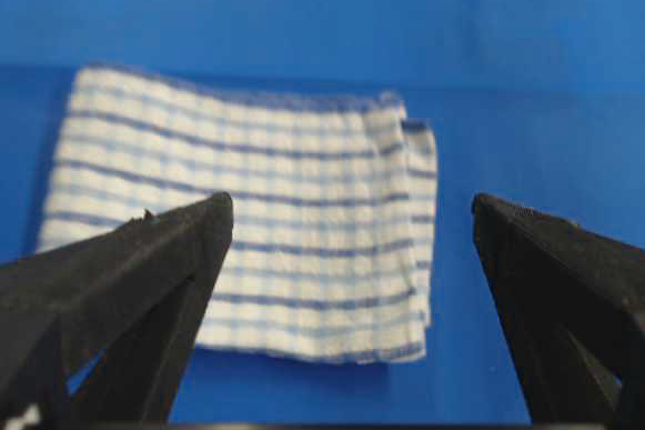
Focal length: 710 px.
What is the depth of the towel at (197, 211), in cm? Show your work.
Physical size: about 18.7 cm
Edge pixels: (46, 198), (433, 233)
Size in the image = sqrt((433 - 46)^2 + (233 - 198)^2) = 389 px
Depth = focal length * physical size / size in the image = 710 * 18.7 / 389 = 34.1 cm
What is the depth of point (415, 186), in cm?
36.6
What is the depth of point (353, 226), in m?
0.355
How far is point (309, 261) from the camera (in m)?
0.345
